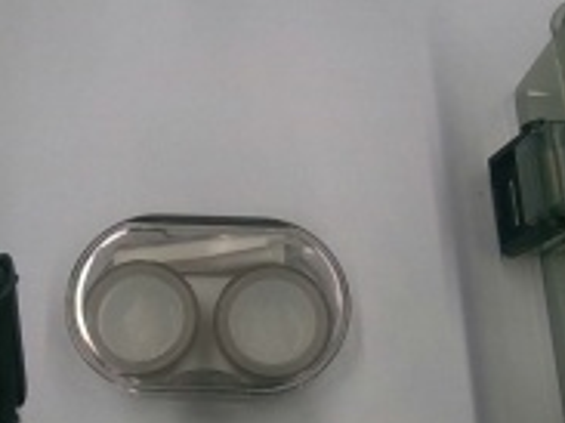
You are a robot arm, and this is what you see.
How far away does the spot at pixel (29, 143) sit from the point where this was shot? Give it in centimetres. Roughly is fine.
18 centimetres
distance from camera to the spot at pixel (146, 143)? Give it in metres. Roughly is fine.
0.18 metres
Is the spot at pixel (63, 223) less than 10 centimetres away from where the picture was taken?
no
